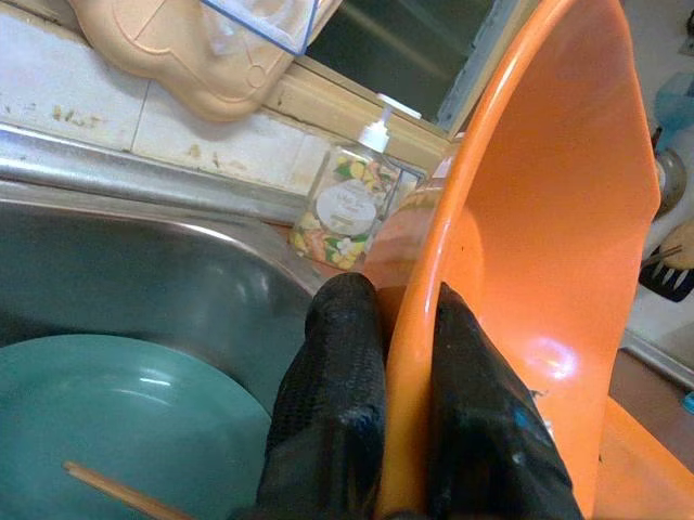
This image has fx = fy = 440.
[request] Estimate depth: point (347, 183).
[reply] approx. 44.3 cm
[request] Give the depth of the teal plate seen at (120, 412) relative to the camera.
[reply] approx. 34.7 cm
[request] Can you tell how far point (618, 150) is from the camera?
[reply] approx. 17.4 cm
[request] point (52, 491) or point (253, 350) nearer to camera
[reply] point (52, 491)
[request] Please report the distance between the lens and point (141, 56).
[reply] approx. 35.9 cm
